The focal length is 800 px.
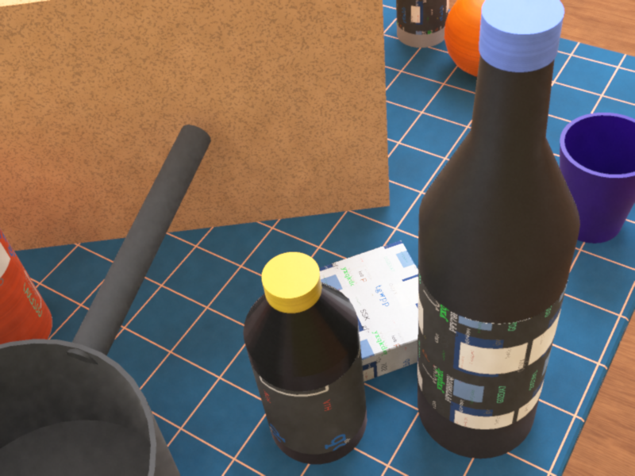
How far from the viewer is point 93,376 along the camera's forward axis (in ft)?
1.610

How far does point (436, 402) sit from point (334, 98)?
8.70 inches

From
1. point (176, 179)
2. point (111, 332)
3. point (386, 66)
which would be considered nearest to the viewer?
point (111, 332)

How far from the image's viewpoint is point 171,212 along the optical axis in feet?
1.700

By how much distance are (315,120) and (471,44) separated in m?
0.198

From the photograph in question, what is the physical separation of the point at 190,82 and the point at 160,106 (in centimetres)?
3.0

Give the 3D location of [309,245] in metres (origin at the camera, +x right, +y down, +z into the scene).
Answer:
(-0.006, 0.006, 0.627)

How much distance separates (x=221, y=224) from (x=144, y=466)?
8.26 inches

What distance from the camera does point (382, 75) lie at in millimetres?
547

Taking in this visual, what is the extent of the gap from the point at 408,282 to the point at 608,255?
0.158 metres

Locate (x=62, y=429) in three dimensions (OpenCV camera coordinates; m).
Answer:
(-0.172, 0.129, 0.537)

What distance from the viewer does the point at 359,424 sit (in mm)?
500

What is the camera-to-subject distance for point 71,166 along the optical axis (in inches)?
23.15

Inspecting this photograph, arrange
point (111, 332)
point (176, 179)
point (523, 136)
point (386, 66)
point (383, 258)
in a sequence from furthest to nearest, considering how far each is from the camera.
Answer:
1. point (386, 66)
2. point (383, 258)
3. point (176, 179)
4. point (111, 332)
5. point (523, 136)

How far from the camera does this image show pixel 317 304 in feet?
1.377

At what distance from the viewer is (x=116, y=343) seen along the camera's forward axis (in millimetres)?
584

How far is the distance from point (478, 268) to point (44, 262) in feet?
1.331

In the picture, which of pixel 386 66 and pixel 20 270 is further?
pixel 386 66

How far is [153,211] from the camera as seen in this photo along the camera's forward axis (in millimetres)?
511

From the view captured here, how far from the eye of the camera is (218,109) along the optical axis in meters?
0.558

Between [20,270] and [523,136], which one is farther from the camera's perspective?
[20,270]

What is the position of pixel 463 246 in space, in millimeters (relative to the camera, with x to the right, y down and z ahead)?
(66, 4, 360)
